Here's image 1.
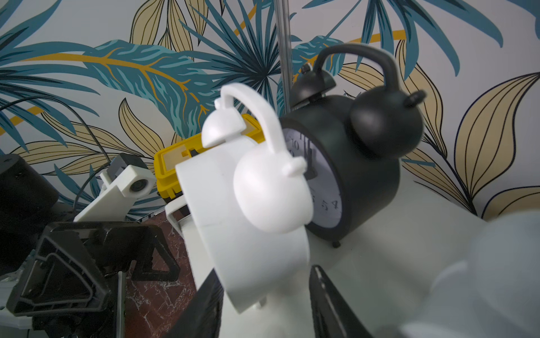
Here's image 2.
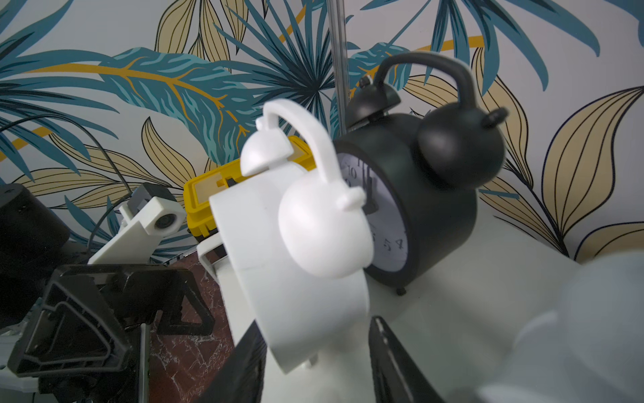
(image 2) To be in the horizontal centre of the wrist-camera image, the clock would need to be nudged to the left.
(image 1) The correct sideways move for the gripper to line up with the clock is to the right.
